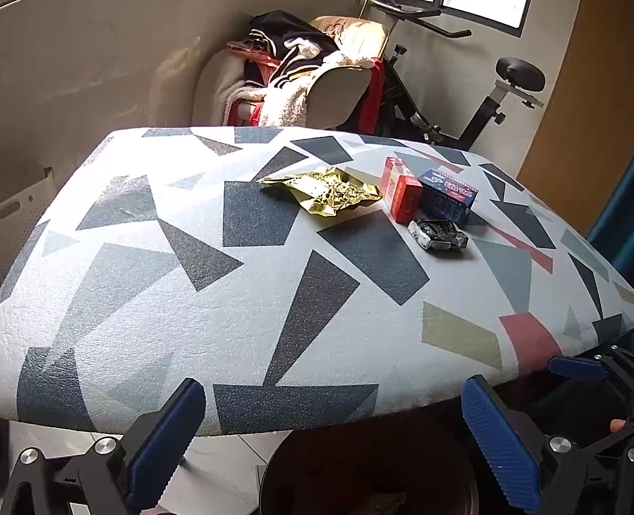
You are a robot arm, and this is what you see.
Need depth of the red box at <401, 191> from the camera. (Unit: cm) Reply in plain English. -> Somewhere near 37.5 centimeters.
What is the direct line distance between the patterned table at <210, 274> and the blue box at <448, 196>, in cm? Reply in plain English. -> Best guess: 31.6 centimeters.
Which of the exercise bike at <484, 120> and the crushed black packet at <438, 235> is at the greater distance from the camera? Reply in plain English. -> Probably the exercise bike.
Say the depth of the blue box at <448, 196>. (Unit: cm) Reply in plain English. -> Roughly 40.0 centimeters from the viewpoint.
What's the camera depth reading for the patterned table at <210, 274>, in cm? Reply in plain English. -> Close to 28.2 centimeters.
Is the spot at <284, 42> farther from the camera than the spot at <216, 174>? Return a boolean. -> true
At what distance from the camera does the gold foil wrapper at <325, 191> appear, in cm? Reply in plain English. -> Maybe 37.7 centimeters.
